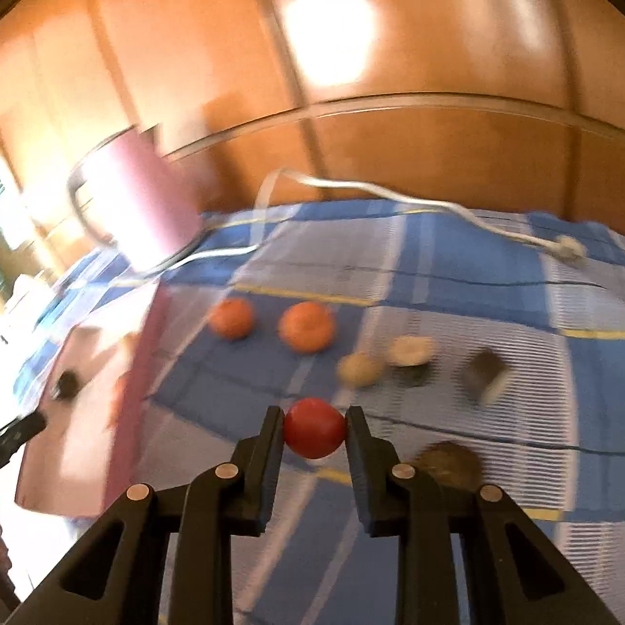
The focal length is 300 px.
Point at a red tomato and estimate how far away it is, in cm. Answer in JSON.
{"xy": [313, 426], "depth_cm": 11.0}
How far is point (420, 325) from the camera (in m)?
0.236
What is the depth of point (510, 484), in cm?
13.4
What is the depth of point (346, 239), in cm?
34.7
